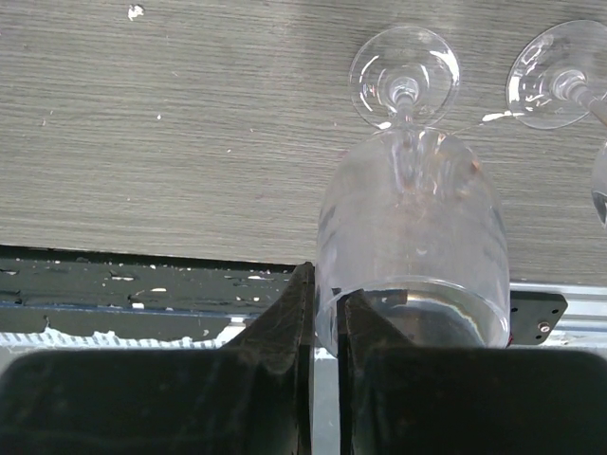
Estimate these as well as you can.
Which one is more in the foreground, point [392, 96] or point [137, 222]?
point [392, 96]

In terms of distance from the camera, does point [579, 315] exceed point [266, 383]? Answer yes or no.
yes

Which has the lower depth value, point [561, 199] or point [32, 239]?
point [561, 199]

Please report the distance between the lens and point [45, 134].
roughly 0.292 m

